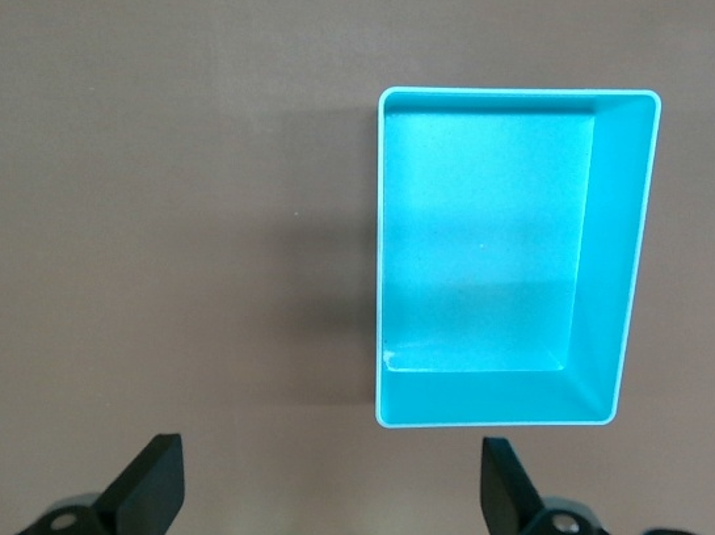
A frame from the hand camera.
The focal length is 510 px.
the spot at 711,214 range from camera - 22 inches.
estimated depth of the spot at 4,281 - 22 inches.
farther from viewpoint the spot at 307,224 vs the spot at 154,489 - The spot at 307,224.
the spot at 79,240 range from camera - 22 inches.
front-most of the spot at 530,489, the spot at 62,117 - The spot at 530,489.
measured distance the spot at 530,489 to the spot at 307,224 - 18 inches.
